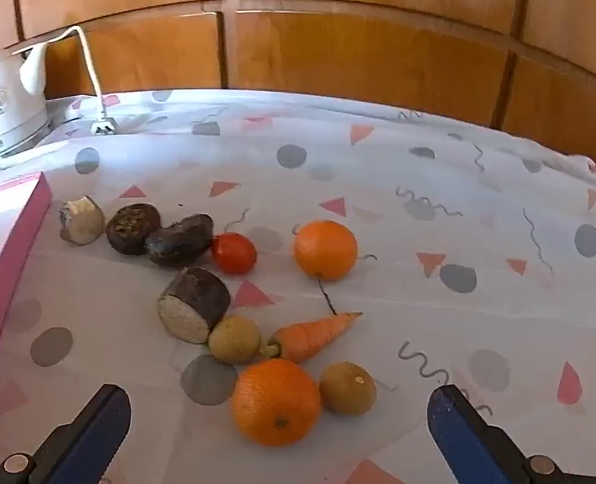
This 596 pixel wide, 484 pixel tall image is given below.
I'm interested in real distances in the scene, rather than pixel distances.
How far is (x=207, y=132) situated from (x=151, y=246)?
0.188m

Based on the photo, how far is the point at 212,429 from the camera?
154 millimetres

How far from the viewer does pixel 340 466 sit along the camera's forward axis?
143mm

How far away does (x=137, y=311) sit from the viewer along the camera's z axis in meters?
0.207

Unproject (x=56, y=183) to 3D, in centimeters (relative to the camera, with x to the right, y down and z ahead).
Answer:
(-25.6, -7.0, 32.2)

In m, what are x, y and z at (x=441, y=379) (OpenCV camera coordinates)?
(0.084, 0.077, 0.185)

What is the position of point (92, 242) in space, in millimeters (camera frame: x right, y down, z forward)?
(-162, -3, 254)

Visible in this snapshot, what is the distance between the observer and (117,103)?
0.468m

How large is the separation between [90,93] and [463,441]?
25.24 inches

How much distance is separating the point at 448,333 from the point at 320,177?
0.195 metres

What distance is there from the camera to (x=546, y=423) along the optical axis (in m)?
0.158

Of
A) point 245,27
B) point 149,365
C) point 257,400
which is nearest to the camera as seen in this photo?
point 257,400

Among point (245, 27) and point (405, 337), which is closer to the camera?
point (405, 337)

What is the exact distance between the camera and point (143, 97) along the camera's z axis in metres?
0.470

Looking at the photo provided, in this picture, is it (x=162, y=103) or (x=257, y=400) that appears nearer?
(x=257, y=400)

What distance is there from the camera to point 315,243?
227 mm

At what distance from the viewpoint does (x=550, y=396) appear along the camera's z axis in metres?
0.173

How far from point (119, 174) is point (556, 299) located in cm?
42.1

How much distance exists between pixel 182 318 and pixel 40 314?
0.111 m

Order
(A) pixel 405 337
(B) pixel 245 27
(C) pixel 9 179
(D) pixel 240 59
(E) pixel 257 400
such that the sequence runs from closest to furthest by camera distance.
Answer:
(E) pixel 257 400 < (A) pixel 405 337 < (C) pixel 9 179 < (B) pixel 245 27 < (D) pixel 240 59

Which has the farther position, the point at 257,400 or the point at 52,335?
the point at 52,335

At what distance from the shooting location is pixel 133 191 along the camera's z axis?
314mm

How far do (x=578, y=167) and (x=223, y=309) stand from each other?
51.4cm
